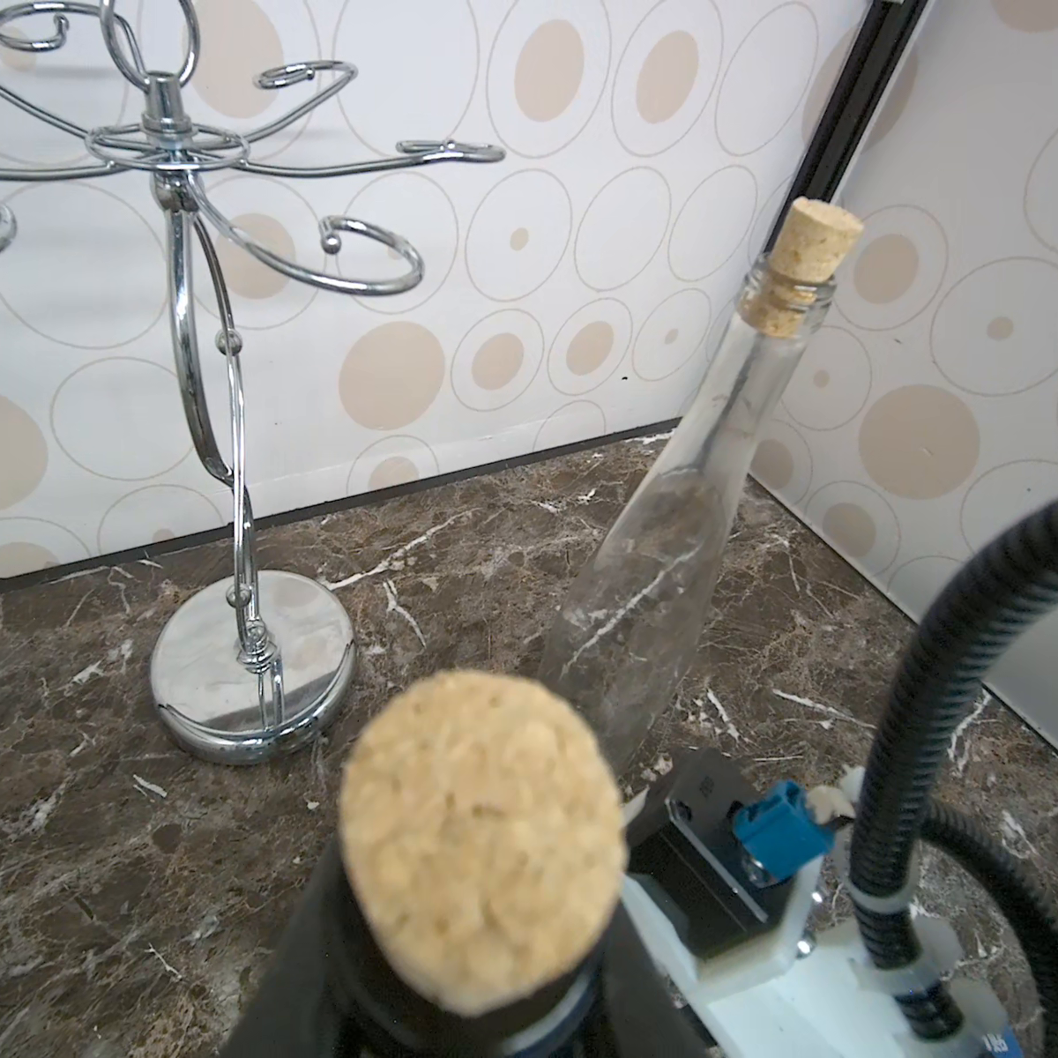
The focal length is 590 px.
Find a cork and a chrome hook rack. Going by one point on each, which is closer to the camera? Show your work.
Cork: at (480, 791), depth ~ 6.8 cm
Chrome hook rack: at (250, 674), depth ~ 41.1 cm
Compare the depths: 6.8 < 41.1
Closer: cork
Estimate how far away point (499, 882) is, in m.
0.063
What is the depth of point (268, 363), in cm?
48.9
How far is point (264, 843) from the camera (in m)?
0.360
